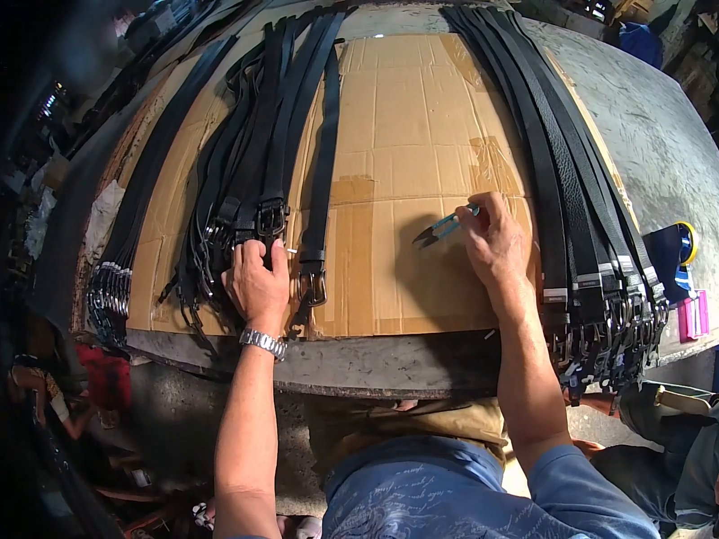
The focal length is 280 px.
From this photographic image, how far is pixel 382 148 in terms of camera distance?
441mm

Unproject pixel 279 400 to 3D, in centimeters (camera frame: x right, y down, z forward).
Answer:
(-37.0, 56.7, 109.0)

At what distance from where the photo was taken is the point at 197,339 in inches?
16.45

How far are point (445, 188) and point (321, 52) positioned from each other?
1.840ft

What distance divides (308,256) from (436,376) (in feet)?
0.817

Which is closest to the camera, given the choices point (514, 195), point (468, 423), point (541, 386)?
point (541, 386)

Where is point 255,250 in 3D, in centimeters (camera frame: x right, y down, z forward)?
(-15.0, -2.7, 37.6)

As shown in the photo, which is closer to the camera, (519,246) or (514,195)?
(519,246)

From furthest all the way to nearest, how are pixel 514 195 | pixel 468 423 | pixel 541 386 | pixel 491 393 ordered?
pixel 468 423, pixel 514 195, pixel 491 393, pixel 541 386

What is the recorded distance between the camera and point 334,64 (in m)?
0.553

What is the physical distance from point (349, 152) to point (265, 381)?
38.3 centimetres

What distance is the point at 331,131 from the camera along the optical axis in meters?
0.475

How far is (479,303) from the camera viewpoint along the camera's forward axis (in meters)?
0.347

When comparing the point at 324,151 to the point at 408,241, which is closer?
the point at 408,241

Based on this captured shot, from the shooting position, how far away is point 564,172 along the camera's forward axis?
0.335 m

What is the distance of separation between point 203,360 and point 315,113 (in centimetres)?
52.3

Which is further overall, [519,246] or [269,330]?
[269,330]

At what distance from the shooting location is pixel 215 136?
20.37 inches

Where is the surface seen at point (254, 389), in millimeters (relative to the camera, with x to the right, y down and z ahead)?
(-138, 147, 308)

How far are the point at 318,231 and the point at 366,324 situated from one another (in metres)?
0.155

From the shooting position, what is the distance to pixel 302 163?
47.8 centimetres

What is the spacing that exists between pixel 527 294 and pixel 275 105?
0.612 meters

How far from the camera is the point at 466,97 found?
444 millimetres
